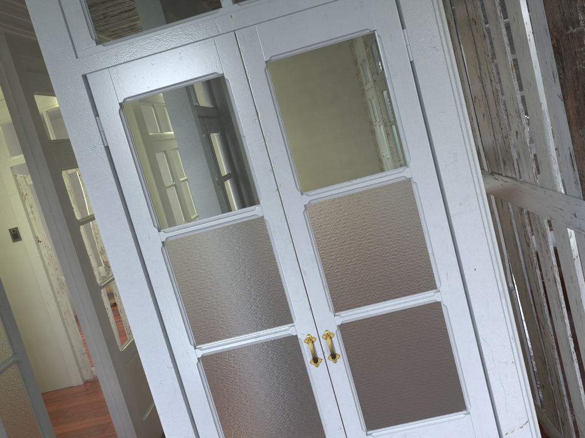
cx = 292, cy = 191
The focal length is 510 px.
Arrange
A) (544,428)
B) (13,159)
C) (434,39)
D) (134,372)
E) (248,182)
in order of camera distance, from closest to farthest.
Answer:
(434,39) → (248,182) → (544,428) → (134,372) → (13,159)

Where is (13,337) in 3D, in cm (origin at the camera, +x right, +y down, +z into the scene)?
(-127, 67, 231)

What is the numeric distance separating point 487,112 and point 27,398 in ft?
8.00

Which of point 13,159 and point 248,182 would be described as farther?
point 13,159

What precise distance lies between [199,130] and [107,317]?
2058mm

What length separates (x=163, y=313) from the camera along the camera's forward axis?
176cm

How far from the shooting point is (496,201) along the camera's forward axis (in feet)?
7.95

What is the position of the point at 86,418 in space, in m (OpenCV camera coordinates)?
(-1.69, 1.87, 4.15)

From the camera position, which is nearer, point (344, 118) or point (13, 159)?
point (344, 118)

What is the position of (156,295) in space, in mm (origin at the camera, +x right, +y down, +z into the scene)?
(-471, 361, 1749)

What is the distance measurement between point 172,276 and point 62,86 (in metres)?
0.73

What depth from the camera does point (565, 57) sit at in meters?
1.41

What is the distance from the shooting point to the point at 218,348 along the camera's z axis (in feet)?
5.78

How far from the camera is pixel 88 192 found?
1716 millimetres

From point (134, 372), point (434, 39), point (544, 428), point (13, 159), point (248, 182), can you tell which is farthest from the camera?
point (13, 159)

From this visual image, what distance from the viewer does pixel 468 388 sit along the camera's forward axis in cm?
173

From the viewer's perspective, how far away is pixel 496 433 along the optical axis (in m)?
1.74

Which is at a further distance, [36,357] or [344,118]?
[36,357]

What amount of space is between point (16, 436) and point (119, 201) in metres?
1.29

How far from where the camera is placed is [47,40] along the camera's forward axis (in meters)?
1.64

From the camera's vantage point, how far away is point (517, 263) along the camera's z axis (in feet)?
7.71

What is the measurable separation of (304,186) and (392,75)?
455 mm

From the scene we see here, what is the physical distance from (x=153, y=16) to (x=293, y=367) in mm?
1275
